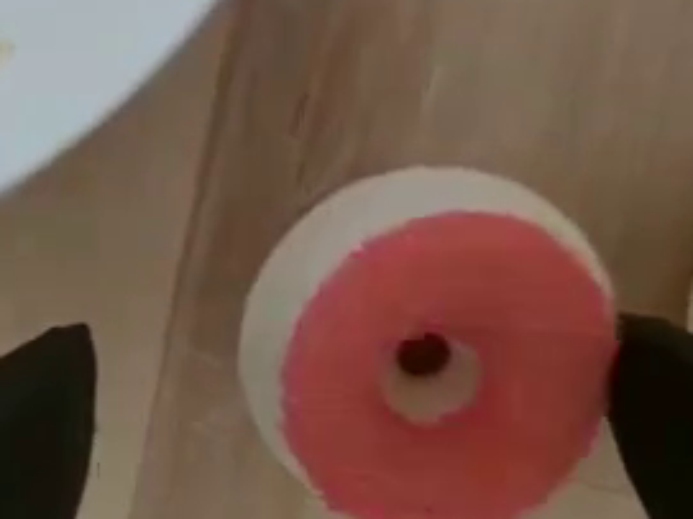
[request] How far does the spot at (425,453) lie from the point of view of this shot, in cm? Leave out the unit.
[reply] 10.5
[request] depth of the spot at (540,297)
I need it in cm. Leave out the unit.
[reply] 10.1
[request] what is distance of the spot at (310,221) to the camera
I need it in cm. Leave out the unit.
[reply] 11.3
[request] Determine whether the spot at (533,443) is located at a distance greater than 7 cm from the camera.
[reply] Yes
[request] I'd like the distance from the camera to the spot at (213,39). I need it in cm. Leave out the unit.
[reply] 10.9
[request] The spot at (387,377): less than 20 cm from camera?
[reply] Yes
[request] Could you estimate how far the spot at (466,379) is from the camera, in cm? Leave out the unit.
[reply] 10.6
